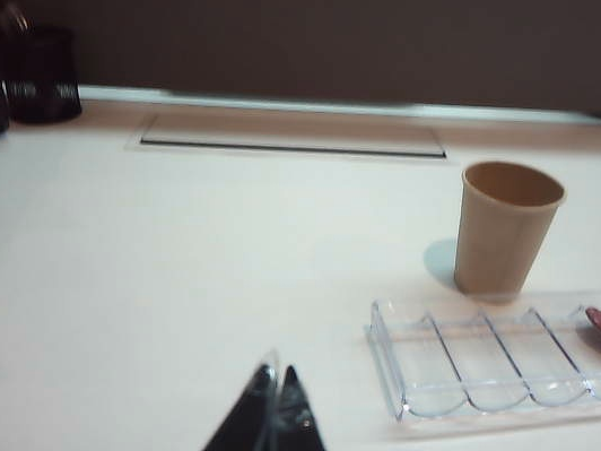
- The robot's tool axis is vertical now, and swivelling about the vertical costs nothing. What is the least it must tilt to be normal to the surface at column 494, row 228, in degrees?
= 81
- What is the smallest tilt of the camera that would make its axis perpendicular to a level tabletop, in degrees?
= 57
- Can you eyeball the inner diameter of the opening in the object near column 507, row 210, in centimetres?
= 7.0
